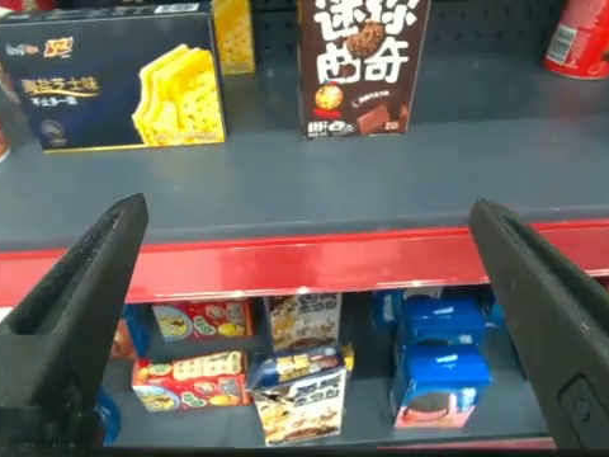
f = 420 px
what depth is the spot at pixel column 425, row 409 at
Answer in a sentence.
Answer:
The spot at pixel column 425, row 409 is at a depth of 54.9 centimeters.
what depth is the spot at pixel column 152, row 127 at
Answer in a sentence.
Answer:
The spot at pixel column 152, row 127 is at a depth of 33.7 centimeters.
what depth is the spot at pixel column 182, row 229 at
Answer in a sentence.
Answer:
The spot at pixel column 182, row 229 is at a depth of 27.8 centimeters.
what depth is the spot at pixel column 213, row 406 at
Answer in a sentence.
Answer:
The spot at pixel column 213, row 406 is at a depth of 61.8 centimeters.
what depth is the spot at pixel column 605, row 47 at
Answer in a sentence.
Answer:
The spot at pixel column 605, row 47 is at a depth of 43.2 centimeters.
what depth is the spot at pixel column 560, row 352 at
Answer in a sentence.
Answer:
The spot at pixel column 560, row 352 is at a depth of 8.6 centimeters.
